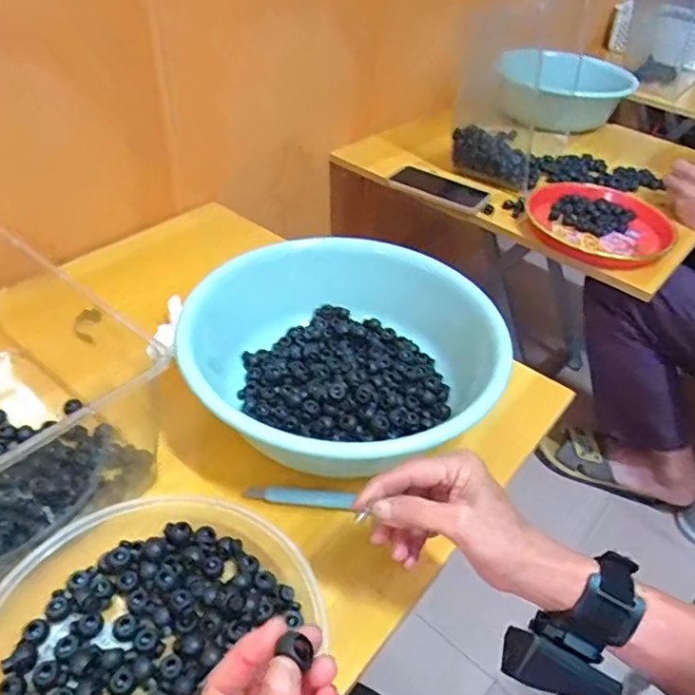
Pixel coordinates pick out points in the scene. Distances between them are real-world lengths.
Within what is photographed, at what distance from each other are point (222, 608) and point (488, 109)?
107.9 centimetres

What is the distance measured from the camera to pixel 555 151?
45.31 inches

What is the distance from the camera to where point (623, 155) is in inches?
44.24

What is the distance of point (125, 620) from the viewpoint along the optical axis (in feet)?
1.33

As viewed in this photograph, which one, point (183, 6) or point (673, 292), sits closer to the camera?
point (183, 6)

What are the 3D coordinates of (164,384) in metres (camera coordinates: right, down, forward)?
(-0.176, 0.036, 0.553)

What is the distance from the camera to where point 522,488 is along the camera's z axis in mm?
1184

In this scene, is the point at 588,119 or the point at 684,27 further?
the point at 684,27

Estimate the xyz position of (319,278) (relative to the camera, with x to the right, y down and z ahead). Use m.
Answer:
(-0.031, -0.078, 0.652)

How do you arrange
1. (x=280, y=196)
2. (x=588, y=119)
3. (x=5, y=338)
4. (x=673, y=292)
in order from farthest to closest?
(x=588, y=119) → (x=280, y=196) → (x=673, y=292) → (x=5, y=338)

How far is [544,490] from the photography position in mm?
1168

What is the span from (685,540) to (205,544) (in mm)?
989

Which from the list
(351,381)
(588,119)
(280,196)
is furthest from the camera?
(588,119)

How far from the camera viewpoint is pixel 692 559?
41.77 inches

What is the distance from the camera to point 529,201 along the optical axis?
3.042ft

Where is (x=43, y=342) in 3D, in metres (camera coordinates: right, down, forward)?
(-0.333, -0.005, 0.631)

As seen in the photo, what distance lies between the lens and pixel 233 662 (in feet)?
0.88

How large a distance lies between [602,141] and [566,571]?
3.371 ft

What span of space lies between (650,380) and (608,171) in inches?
14.57

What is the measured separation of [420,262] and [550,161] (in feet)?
1.73

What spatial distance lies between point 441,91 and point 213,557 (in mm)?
1061

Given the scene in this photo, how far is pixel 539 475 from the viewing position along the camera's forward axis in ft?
3.83

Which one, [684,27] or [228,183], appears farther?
[684,27]
